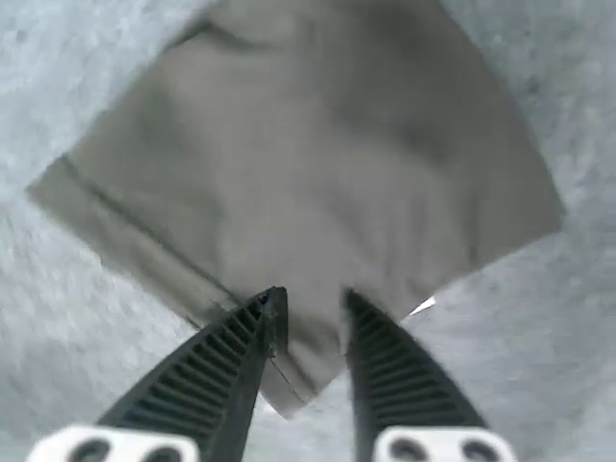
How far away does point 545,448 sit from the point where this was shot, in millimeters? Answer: 244
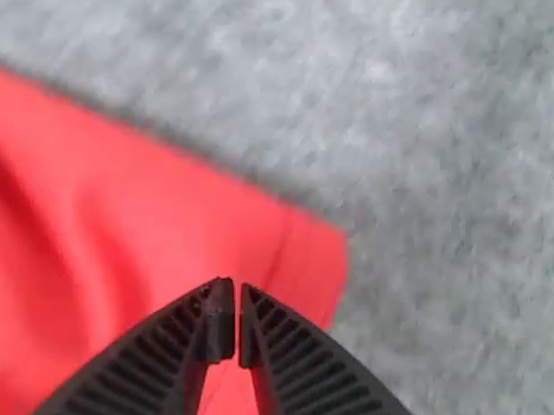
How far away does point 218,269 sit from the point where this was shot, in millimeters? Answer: 140
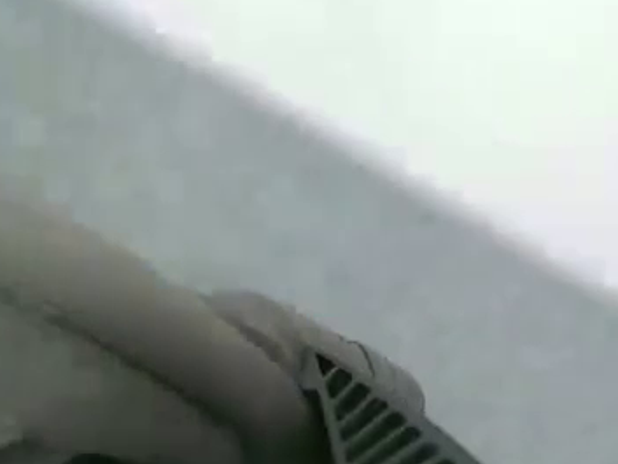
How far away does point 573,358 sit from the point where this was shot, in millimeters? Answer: 565
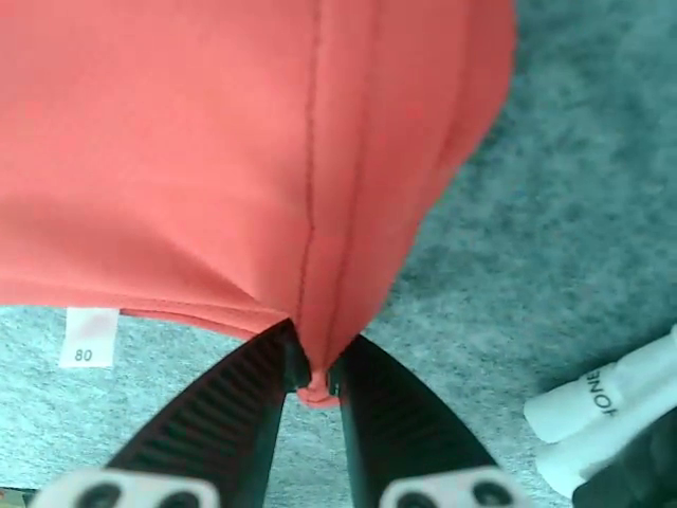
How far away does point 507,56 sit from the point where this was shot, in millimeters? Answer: 74
